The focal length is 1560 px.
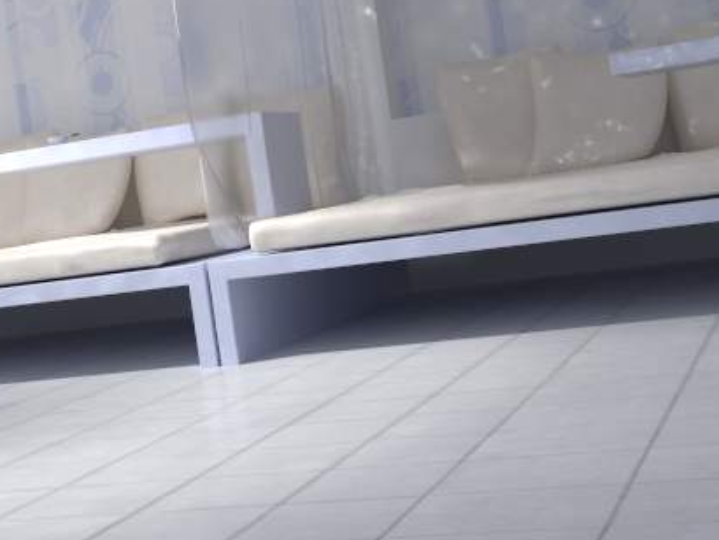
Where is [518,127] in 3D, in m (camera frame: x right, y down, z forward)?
(0.61, -0.55, 6.09)

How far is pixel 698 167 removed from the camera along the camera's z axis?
4.06m

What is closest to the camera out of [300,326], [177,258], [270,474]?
[270,474]

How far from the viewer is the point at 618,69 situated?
16.0 ft

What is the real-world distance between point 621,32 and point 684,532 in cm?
455

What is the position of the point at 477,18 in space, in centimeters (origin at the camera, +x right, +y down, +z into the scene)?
(48, -103, 641)

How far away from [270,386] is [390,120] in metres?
2.67

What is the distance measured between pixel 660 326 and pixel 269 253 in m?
1.14

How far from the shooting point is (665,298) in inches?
186

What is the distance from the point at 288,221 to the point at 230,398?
31.8 inches

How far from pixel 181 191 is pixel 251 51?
142 centimetres

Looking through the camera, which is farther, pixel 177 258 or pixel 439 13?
pixel 439 13

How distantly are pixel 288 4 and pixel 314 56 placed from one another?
0.25m

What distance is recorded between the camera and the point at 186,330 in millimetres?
5920

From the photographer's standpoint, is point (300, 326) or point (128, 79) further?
point (128, 79)

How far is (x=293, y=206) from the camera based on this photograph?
5147 mm

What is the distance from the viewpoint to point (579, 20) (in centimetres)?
630

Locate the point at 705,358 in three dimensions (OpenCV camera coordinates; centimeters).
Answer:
(72, 18, 338)

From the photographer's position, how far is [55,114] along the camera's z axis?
6974 mm

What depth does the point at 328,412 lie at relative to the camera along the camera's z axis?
10.8 ft

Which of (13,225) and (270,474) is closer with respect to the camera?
(270,474)

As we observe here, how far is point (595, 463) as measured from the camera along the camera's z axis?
2.41m

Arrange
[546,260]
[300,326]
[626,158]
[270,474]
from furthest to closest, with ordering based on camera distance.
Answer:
1. [546,260]
2. [626,158]
3. [300,326]
4. [270,474]
